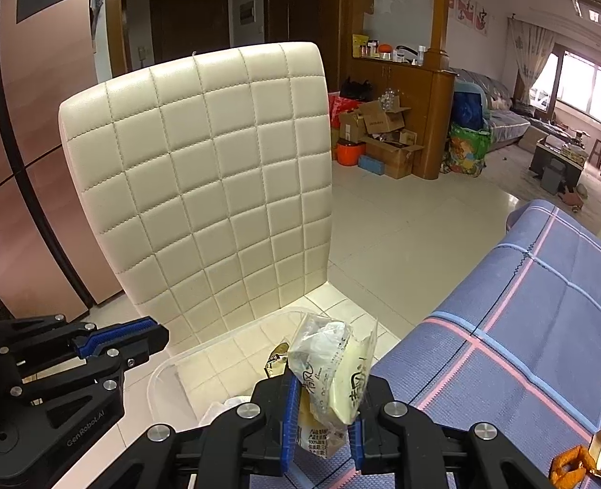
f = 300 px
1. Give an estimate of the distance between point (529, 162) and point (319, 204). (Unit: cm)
around 363.6 cm
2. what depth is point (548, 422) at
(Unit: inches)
around 5.0 in
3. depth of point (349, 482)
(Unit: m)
around 0.124 m
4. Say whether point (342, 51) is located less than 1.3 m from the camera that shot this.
no
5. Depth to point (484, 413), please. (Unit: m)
around 0.145 m
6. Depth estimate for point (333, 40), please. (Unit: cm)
around 203.6 cm
